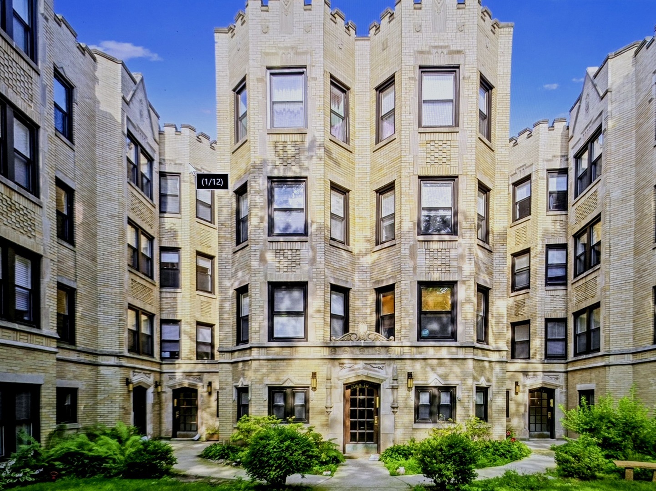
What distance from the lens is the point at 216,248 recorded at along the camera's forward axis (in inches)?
898

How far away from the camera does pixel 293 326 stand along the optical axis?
14.6 metres

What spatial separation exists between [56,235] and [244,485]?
340 inches

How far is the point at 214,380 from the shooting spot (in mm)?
20359

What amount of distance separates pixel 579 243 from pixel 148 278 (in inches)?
744

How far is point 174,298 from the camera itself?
68.7 ft

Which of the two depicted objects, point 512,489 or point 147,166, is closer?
point 512,489

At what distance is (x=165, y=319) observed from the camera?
68.2 feet

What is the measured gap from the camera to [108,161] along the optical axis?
16766mm

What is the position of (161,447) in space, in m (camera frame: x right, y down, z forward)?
(-4.03, 4.90, 10.90)

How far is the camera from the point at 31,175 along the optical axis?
1130 cm

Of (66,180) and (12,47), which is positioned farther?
(66,180)

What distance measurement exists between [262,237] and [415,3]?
9423 millimetres

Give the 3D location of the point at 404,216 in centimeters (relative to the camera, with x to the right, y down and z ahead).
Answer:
(253, -95, 1484)

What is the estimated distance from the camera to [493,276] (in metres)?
15.7

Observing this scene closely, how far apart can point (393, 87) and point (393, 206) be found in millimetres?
4162

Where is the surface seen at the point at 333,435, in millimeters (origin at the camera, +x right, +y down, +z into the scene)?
(160, 5792, 13719)

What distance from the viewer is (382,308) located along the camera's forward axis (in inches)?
609

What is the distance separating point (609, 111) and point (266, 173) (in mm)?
13121

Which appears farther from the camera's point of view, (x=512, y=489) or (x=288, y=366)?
(x=288, y=366)

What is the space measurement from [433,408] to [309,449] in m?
5.57

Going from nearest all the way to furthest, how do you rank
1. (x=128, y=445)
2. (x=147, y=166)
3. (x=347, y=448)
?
(x=128, y=445), (x=347, y=448), (x=147, y=166)

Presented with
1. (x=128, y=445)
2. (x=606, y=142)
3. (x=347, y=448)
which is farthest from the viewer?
(x=606, y=142)
